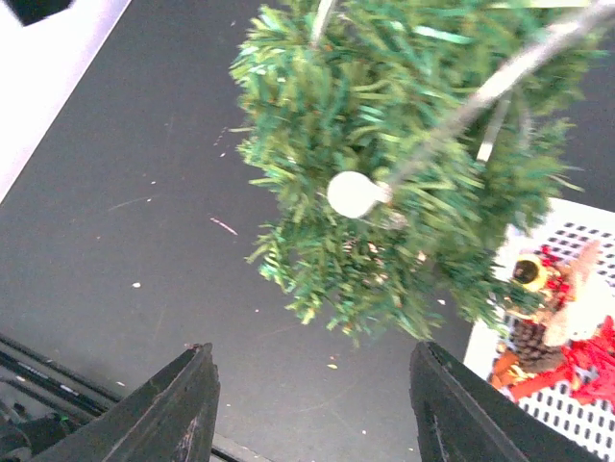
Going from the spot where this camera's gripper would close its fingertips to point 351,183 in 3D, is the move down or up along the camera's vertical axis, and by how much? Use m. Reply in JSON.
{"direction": "up", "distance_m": 0.050}

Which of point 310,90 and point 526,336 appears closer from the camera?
point 310,90

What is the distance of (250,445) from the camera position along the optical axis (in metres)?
0.40

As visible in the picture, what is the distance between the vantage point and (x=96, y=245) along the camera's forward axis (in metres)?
0.49

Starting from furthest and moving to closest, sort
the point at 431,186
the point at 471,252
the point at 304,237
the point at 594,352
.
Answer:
the point at 594,352, the point at 304,237, the point at 471,252, the point at 431,186

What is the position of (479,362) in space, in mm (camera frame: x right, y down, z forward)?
(144, 106, 306)

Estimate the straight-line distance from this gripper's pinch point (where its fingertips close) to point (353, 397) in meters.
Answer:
0.34

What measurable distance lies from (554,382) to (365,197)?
37.1cm

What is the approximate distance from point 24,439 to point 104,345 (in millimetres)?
114

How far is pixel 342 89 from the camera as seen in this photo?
144mm

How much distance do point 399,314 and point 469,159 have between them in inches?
3.20

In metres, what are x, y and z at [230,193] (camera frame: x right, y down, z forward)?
(-0.096, -0.050, 0.493)

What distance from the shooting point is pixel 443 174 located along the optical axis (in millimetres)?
129

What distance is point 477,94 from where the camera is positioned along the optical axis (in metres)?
0.12

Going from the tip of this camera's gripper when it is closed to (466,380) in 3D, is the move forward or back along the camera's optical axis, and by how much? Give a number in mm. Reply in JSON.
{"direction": "back", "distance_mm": 26}

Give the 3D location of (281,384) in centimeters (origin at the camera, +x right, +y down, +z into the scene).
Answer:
(-2.5, 16.9, 41.6)

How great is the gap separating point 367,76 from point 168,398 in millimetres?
130

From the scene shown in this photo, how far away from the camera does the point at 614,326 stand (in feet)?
1.21

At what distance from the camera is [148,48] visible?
1.926 ft

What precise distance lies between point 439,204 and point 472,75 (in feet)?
0.14

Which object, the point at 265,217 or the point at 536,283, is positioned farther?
the point at 265,217

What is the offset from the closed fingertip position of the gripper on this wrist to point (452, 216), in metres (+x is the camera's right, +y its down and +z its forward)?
(0.048, -0.039, 0.034)

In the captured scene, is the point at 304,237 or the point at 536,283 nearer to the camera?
the point at 304,237

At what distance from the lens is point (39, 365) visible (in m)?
0.46

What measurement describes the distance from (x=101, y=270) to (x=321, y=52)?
443 millimetres

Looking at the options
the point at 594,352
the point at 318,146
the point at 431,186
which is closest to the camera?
the point at 431,186

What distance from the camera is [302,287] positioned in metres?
0.23
